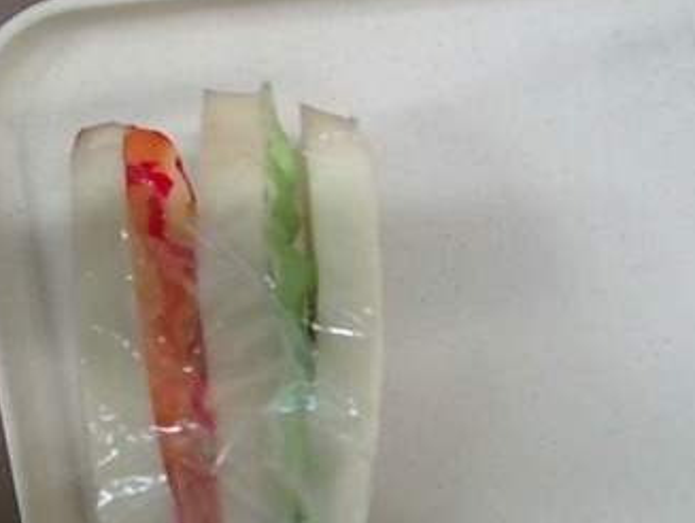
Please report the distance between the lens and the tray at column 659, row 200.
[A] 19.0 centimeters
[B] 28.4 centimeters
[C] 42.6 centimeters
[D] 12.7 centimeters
A
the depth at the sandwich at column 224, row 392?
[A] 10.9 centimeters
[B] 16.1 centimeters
A
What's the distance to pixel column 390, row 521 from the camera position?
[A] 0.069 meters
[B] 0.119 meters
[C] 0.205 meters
C
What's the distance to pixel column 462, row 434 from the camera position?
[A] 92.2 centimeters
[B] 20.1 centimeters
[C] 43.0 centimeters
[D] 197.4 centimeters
B
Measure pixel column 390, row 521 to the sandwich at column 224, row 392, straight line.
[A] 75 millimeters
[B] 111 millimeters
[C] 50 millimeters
B
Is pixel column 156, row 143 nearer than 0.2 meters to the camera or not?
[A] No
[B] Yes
B
